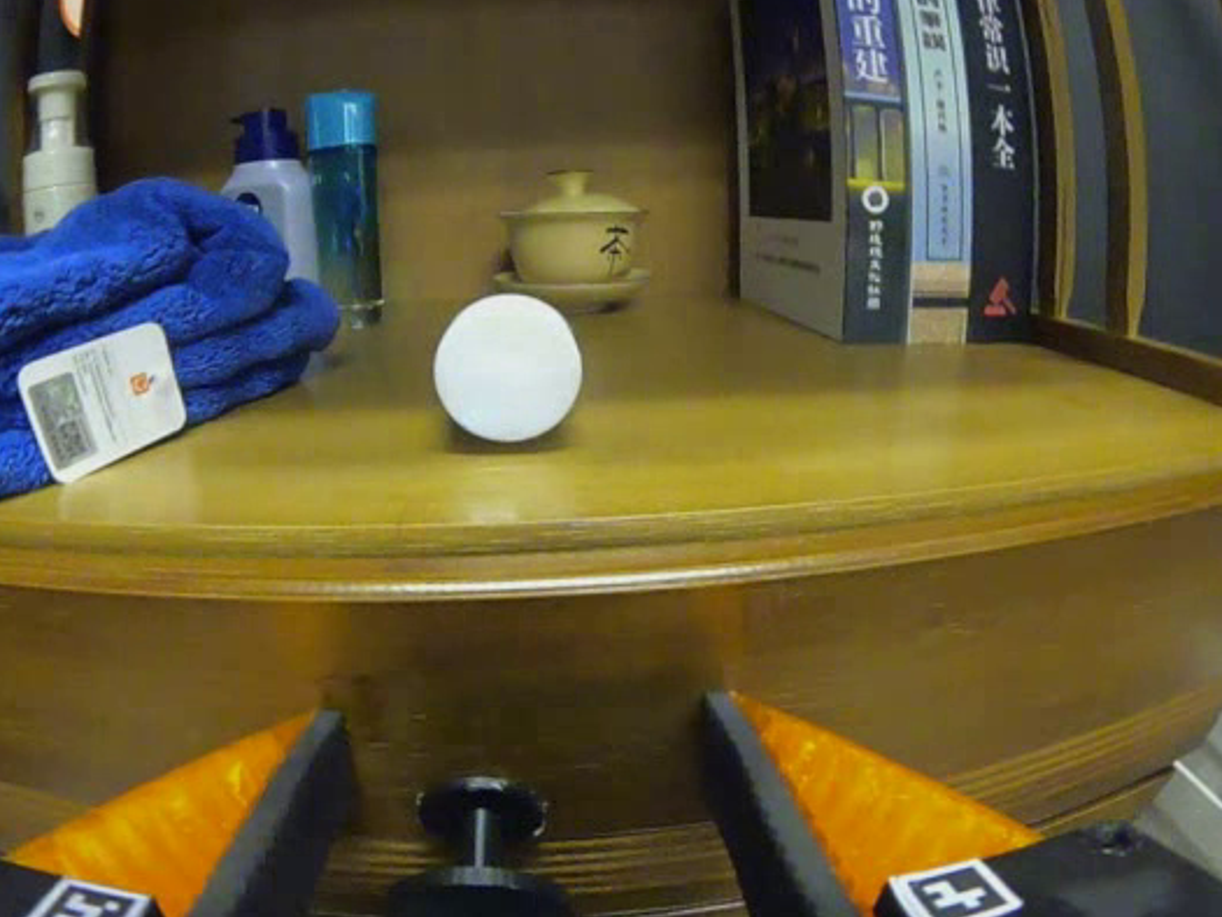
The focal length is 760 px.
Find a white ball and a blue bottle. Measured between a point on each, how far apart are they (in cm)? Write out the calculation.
White ball: pixel (506, 347), depth ≈ 20.2 cm
Blue bottle: pixel (340, 115), depth ≈ 38.3 cm
Offset across the image ≈ 19.7 cm
Depth offset = 38.3 - 20.2 = 18.1 cm
Straight-line distance = sqrt(offset across the image^2 + depth offset^2) = sqrt(19.7^2 + 18.1^2) = 26.8 cm
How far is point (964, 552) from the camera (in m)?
0.144
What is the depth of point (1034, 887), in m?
0.056
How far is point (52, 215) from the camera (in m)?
0.375
